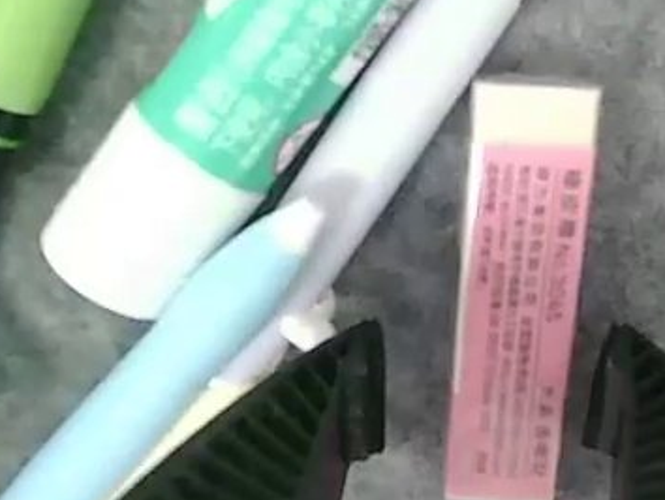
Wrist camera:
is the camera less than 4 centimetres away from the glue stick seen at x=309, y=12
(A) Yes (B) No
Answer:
B
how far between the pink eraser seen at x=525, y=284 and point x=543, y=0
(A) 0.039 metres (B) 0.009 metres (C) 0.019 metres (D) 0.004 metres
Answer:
A
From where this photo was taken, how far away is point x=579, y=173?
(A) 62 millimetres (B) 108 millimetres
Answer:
B
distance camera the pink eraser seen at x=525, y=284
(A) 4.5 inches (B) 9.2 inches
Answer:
A
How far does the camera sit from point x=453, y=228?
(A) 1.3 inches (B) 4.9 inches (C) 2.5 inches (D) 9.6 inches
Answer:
B
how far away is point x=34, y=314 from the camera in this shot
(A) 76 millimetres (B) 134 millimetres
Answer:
B
